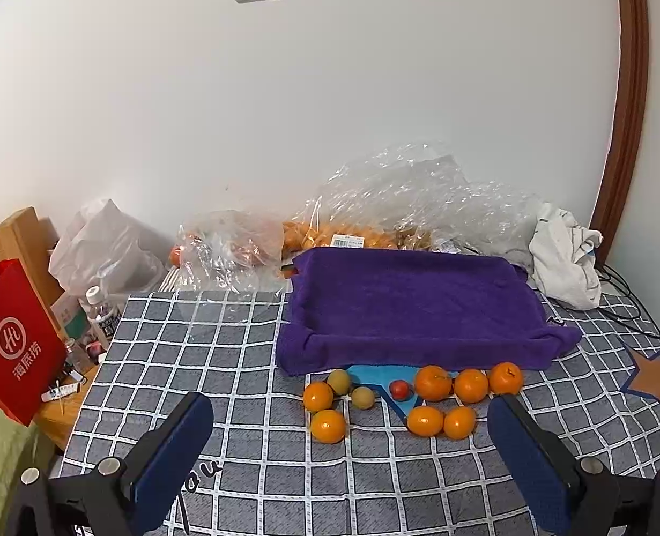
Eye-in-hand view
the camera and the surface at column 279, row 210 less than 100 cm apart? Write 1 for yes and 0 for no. 1
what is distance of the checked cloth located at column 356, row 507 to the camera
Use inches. around 9 in
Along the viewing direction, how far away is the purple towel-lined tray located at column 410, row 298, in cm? around 48 cm
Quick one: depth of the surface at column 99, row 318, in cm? around 45 cm
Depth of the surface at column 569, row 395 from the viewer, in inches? around 12 in
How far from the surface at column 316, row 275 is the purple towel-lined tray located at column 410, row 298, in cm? around 14 cm
